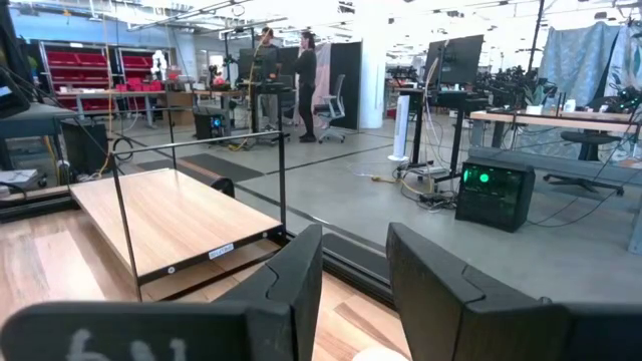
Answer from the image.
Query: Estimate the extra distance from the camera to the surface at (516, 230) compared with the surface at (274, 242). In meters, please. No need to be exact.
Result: Depth difference is 2.0 m.
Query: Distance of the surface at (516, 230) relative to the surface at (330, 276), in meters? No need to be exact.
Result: Best guess: 2.5 m.
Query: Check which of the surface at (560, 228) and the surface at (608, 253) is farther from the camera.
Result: That would be the surface at (560, 228).
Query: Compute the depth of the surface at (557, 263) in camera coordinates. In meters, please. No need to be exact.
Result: 2.1 m from the camera.
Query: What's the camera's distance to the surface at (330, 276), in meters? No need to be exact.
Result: Its depth is about 0.4 m.
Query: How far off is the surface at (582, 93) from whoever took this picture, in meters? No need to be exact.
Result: I'd estimate 3.2 m.
